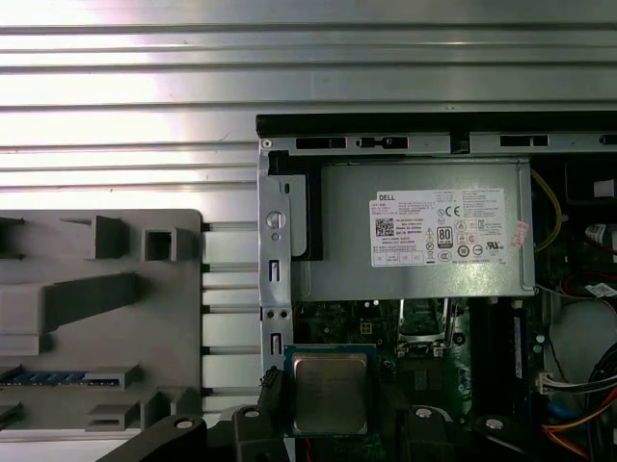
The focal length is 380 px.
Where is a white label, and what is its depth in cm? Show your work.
Position in the image: (429, 226)
Edges: (370, 229), (504, 224)
Size in the image = √((504 - 370)² + (229 - 224)²) = 134 px
True size ≈ 7.7 cm
Depth = focal length · true size / size in the image = 380 · 7.7 / 134 = 21.8 cm
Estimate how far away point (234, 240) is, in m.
0.371
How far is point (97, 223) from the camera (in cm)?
32.7
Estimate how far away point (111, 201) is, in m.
0.371
